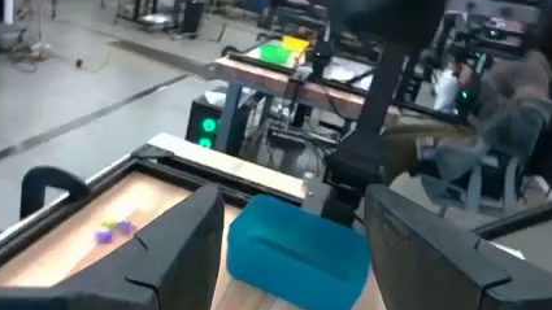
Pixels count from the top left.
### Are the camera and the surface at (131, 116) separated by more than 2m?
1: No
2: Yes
2

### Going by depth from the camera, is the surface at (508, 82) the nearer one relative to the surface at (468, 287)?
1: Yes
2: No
2

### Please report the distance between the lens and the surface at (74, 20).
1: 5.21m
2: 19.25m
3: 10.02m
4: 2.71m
1

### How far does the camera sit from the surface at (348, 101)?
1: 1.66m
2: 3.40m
1

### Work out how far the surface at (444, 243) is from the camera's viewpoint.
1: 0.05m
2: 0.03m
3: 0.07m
3

